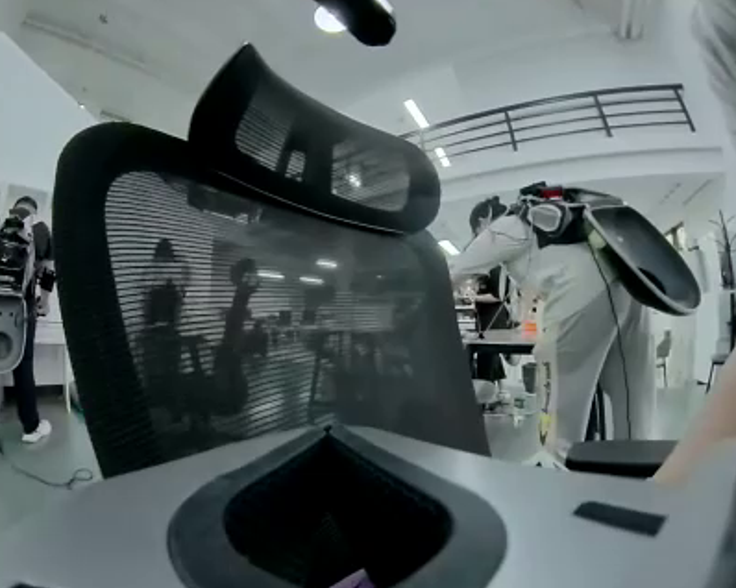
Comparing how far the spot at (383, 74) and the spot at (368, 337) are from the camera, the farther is the spot at (383, 74).
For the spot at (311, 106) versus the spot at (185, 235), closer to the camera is the spot at (185, 235).
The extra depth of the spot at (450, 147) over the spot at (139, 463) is 3.792 meters.
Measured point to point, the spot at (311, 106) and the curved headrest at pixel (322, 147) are 0.054 meters apart.
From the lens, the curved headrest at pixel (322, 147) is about 0.296 meters away.
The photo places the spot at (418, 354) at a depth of 0.373 meters.
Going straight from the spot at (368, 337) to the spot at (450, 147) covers 4.420 meters.
